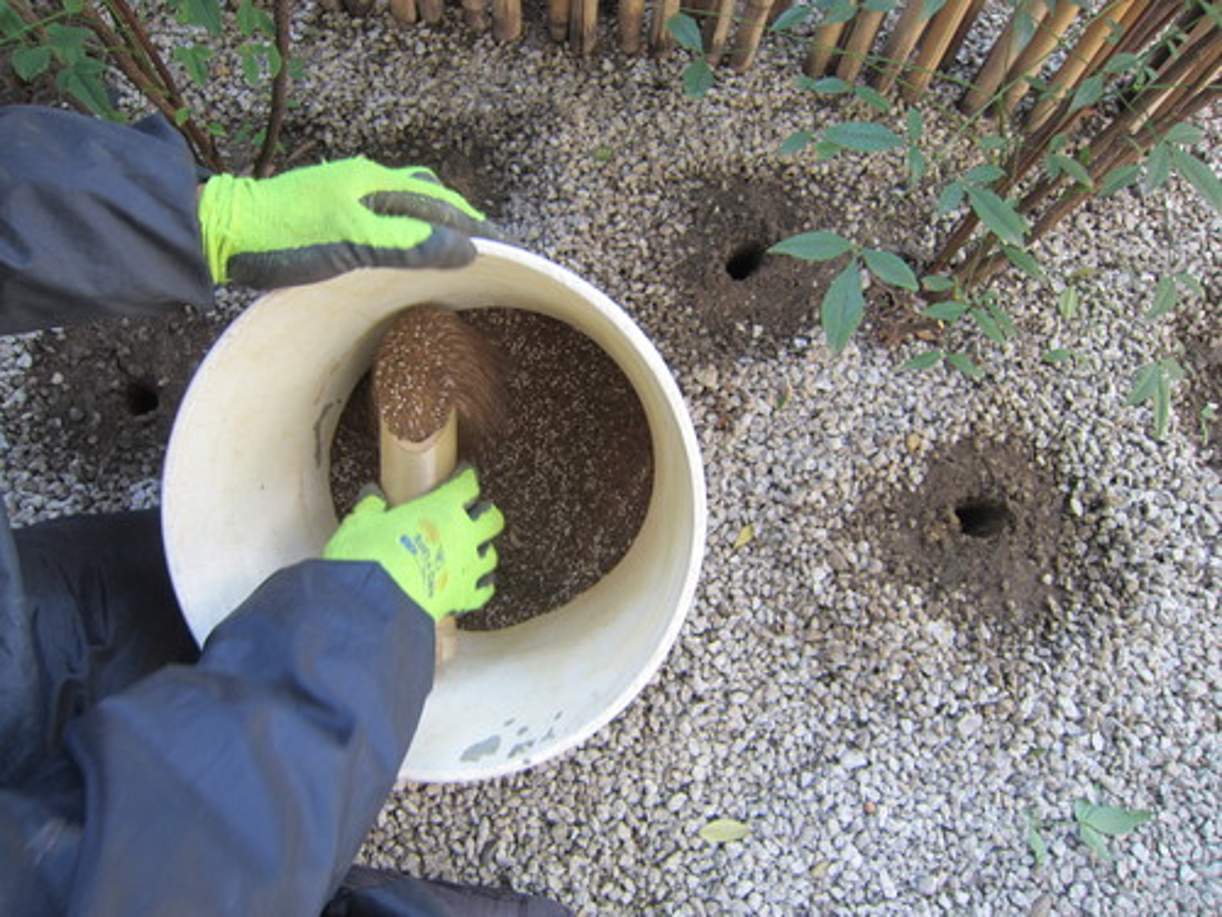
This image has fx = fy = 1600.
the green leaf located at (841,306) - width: 2.5 cm
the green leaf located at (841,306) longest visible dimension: 5.6 cm
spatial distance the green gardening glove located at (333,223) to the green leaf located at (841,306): 30.7 cm
